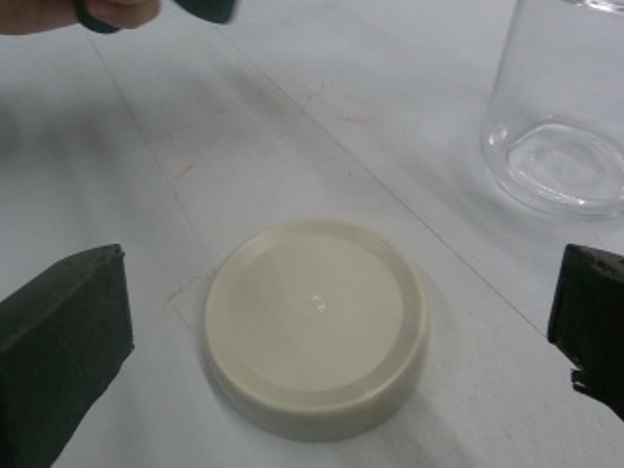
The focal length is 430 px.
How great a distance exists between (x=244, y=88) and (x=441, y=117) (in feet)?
0.417

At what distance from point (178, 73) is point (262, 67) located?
0.198ft

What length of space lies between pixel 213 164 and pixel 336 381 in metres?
0.145

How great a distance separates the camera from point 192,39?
0.329 meters

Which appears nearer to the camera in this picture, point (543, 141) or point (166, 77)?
point (543, 141)

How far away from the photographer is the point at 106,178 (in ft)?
0.768

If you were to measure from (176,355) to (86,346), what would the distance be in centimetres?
10.2

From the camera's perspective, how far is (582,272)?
0.078 m

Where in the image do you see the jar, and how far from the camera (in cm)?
(589, 125), 22.0 cm

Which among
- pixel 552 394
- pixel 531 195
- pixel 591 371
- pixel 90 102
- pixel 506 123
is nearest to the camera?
pixel 591 371

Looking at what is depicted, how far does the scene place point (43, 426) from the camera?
0.059 meters

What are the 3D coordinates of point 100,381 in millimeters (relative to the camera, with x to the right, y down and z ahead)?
(-36, 25, 71)

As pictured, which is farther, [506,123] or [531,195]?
[506,123]

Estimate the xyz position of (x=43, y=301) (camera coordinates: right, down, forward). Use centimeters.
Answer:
(-4.2, 1.0, 6.4)

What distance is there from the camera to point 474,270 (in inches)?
7.06

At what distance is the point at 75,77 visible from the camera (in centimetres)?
30.7

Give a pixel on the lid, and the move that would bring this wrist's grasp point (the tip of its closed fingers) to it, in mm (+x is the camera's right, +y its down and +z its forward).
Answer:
(316, 326), offset (-4, 26, 34)

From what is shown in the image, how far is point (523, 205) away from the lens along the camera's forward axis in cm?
19.9

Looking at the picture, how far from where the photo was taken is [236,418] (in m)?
0.149
